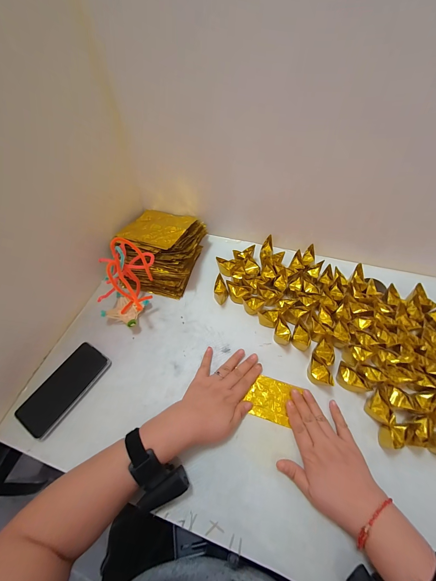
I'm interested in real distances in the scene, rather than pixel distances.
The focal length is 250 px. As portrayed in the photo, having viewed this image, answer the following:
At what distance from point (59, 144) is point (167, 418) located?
0.466 meters

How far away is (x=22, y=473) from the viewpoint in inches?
27.34

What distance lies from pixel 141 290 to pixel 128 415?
25.8 centimetres

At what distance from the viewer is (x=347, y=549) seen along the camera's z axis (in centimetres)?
32.5

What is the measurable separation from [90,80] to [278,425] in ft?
2.193

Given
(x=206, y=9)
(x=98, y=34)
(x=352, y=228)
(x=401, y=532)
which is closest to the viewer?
(x=401, y=532)

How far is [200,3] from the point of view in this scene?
463 millimetres

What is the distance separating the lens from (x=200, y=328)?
51.8 cm

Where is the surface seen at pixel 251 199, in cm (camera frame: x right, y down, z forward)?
(9.2, -25.3, 68.6)

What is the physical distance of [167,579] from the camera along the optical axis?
334mm

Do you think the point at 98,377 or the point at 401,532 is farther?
the point at 98,377

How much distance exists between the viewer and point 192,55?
0.516 meters

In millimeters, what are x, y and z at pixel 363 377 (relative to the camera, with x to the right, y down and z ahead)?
(248, 149, 421)

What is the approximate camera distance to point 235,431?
40.1cm

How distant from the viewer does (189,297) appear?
1.835 feet

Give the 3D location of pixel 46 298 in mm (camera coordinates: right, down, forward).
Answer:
(-312, 14, 449)

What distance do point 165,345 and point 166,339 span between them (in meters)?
0.012

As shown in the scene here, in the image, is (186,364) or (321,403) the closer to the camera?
(321,403)

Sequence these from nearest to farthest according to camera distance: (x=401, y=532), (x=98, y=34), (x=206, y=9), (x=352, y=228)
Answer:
(x=401, y=532), (x=98, y=34), (x=206, y=9), (x=352, y=228)

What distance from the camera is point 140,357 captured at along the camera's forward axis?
487 millimetres

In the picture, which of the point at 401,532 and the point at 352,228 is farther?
the point at 352,228

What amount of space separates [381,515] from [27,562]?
1.322 feet

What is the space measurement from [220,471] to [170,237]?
44.8 centimetres
